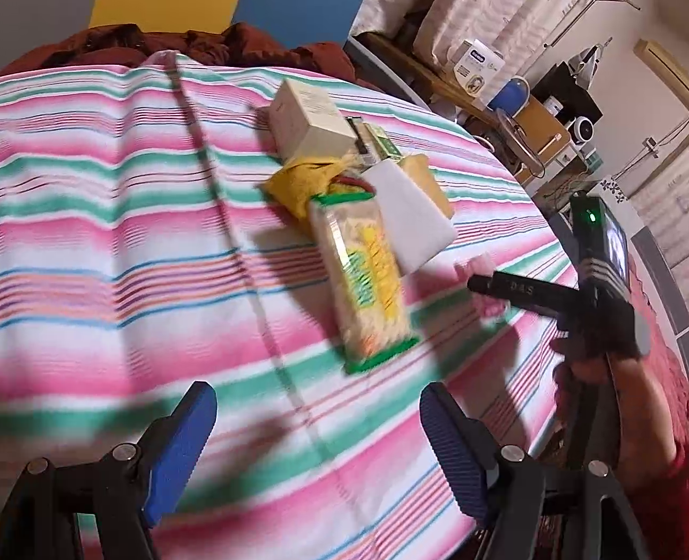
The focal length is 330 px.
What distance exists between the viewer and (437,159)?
0.491m

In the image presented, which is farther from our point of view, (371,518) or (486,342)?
(486,342)

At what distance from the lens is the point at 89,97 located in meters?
0.208

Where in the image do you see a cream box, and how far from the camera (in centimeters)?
[308,119], 25.2 centimeters

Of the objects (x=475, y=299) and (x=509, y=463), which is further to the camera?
(x=475, y=299)

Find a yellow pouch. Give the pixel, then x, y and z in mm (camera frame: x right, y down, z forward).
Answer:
[298, 184], at (-32, -68, 225)

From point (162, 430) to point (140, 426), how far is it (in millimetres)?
65

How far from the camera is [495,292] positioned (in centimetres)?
23.8

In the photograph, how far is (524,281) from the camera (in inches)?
8.57

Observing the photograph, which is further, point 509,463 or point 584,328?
point 584,328

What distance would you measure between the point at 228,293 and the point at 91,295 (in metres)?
0.080

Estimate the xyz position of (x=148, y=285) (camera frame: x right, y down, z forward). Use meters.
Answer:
(-0.106, 0.002, 0.157)

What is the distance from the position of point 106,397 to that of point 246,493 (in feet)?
0.265

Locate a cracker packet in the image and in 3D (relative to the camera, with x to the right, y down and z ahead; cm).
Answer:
(368, 274), at (1.4, -0.3, 19.4)

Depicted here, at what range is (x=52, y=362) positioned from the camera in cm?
10.6

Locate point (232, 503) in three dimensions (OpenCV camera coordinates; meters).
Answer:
(-0.049, 0.102, 0.119)

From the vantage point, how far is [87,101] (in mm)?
204

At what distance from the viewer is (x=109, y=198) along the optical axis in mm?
179

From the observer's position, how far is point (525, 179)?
74.80 inches

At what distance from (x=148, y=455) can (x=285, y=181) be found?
0.201 metres
